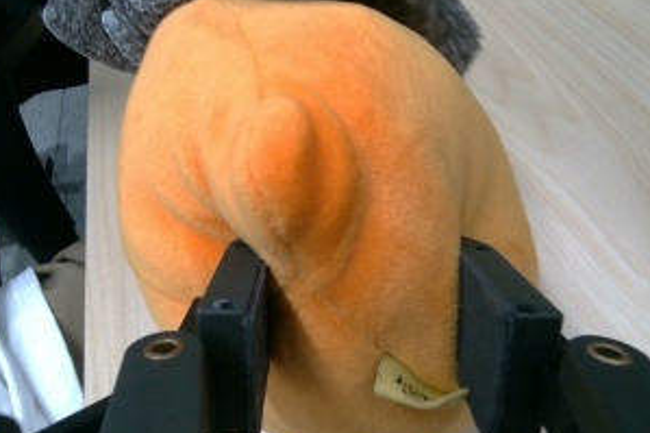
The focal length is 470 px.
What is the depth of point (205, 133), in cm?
9.0
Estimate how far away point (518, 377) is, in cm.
7.3
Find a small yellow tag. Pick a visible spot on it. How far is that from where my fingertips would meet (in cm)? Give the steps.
Where the fingertips would meet: pixel (348, 262), depth ≈ 11.2 cm
Small yellow tag: pixel (409, 388), depth ≈ 8.9 cm
Forward = object depth - fingertip depth = 8.9 - 11.2 = -2.3 cm
Right of the fingertips ≈ 1.0 cm
Down from the fingertips ≈ 2.2 cm
Distance = √(forward² + right² + down²) = √((-2.3)² + 1.0² + 2.2²) = 3.3 cm
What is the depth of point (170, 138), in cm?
9.4
